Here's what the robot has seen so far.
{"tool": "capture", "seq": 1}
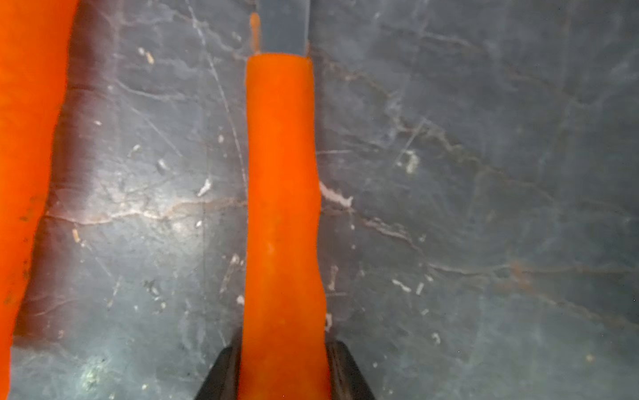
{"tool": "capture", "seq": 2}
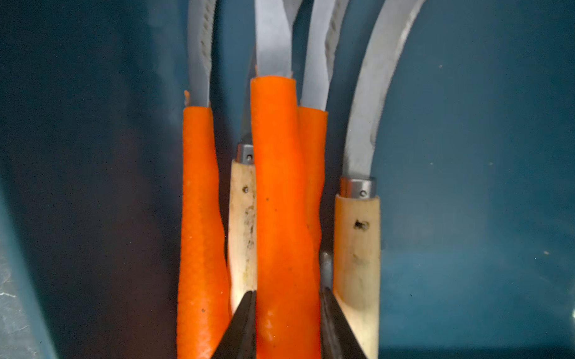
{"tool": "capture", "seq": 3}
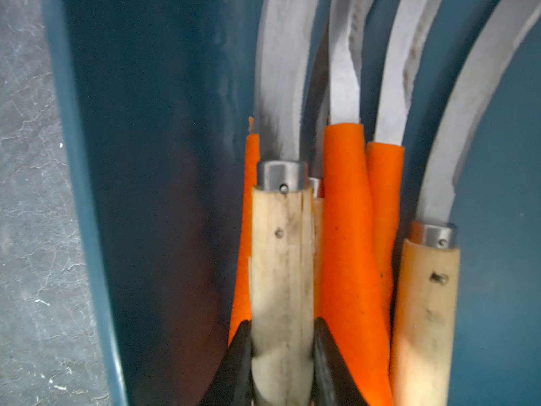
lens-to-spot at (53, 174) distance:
6.7 in
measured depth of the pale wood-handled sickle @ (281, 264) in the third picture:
2.7 in
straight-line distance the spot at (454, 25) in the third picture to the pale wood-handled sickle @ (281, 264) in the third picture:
4.4 in
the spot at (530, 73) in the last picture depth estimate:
3.3 in
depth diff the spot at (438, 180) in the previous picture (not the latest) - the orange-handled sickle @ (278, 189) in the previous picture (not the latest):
1.3 in
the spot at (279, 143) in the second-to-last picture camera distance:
2.9 in
